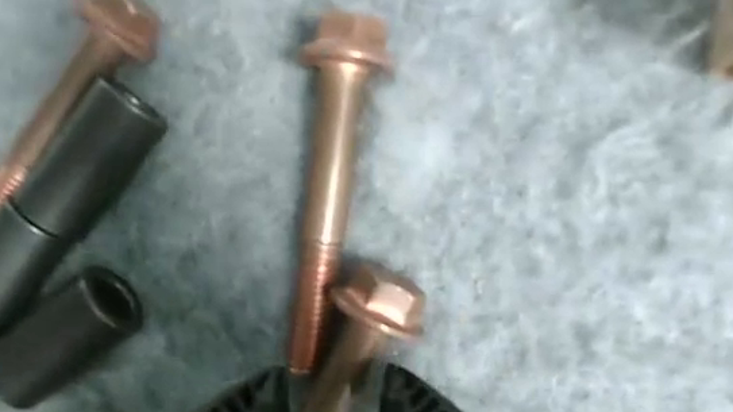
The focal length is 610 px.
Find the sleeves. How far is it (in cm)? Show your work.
Location: (60, 338)
Edges: (34, 308), (87, 370)
Apparent size = sqrt((87 - 34)**2 + (370 - 308)**2) = 82 px
Real size ~ 1.8 cm
Depth = focal length * real size / apparent size = 610 * 1.8 / 82 = 13.4 cm
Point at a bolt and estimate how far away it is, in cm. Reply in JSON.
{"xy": [375, 304], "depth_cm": 11.7}
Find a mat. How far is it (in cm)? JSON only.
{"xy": [589, 218], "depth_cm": 11.8}
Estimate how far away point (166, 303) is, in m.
0.140
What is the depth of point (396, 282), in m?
0.119
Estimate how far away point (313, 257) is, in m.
0.124
